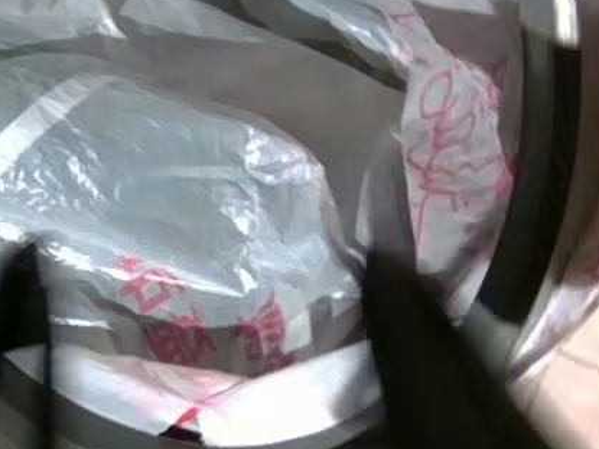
- viewer distance to the new bag at x=107, y=160: 27.0 cm
- camera depth of the spot at x=435, y=189: 19.3 cm
- straight-line distance the spot at x=322, y=348 to the new bag at x=107, y=160: 8.7 cm
- the spot at x=335, y=218 camera depth: 21.9 cm
- the spot at x=322, y=348 depth value: 23.4 cm
